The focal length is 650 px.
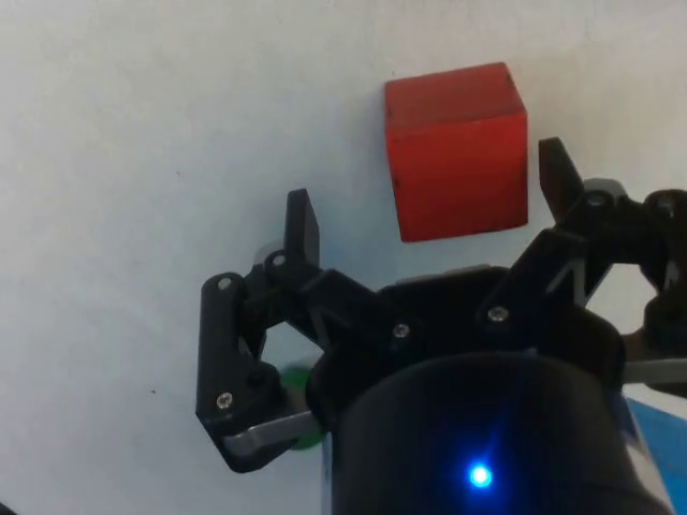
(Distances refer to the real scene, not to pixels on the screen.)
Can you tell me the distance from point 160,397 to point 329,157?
0.640 feet

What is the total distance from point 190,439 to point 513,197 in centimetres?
27.4

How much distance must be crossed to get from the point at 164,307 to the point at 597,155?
228 mm

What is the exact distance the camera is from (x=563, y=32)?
10.01 inches

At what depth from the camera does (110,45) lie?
0.267 metres

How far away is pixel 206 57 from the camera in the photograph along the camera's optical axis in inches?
10.53

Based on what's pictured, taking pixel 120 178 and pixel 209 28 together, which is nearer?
pixel 209 28

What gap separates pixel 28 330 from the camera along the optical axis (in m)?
0.368

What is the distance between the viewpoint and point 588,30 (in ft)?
0.831

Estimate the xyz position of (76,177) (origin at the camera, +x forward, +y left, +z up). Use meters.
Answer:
(0.305, 0.125, 0.042)

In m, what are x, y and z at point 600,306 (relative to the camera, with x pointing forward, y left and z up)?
(0.336, -0.130, -0.019)

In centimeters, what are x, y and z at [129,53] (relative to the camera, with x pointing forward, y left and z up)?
(26.8, 8.8, 8.8)

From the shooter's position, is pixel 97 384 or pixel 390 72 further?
pixel 97 384

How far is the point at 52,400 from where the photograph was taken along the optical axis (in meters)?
0.403

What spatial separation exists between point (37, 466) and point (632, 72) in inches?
16.87

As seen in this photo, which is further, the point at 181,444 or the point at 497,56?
the point at 181,444

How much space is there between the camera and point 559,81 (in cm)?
26.6

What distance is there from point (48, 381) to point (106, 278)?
0.097 m

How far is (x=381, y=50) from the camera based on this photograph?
0.860 feet

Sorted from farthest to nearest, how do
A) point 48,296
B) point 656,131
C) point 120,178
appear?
point 48,296 > point 120,178 > point 656,131

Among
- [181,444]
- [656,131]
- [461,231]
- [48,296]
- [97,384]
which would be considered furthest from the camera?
[181,444]

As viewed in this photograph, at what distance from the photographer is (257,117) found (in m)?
0.282

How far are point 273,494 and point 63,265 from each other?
216mm
